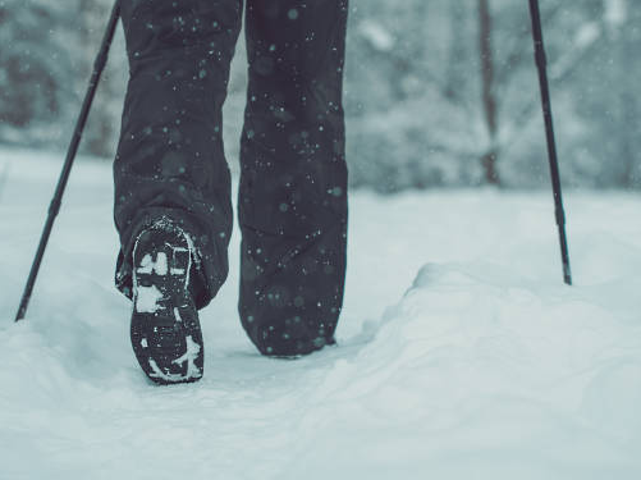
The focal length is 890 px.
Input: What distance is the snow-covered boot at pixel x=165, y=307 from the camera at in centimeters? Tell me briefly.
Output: The camera is 139 centimeters from the snow-covered boot at pixel x=165, y=307.
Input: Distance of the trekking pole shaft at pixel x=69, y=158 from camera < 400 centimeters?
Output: yes
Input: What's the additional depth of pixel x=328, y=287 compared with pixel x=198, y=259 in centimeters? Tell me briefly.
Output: 35 centimeters farther.
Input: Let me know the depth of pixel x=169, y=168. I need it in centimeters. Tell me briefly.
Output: I'd say 146 centimeters.
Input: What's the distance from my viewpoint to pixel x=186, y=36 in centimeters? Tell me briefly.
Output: Estimated at 151 centimeters.
